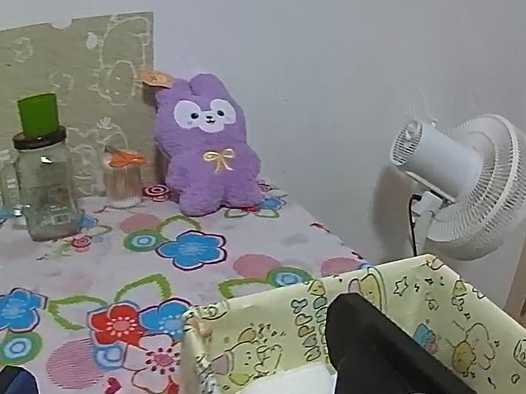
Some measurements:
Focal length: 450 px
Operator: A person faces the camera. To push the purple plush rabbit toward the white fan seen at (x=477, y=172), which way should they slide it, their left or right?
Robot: left
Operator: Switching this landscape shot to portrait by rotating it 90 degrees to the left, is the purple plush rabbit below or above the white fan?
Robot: below
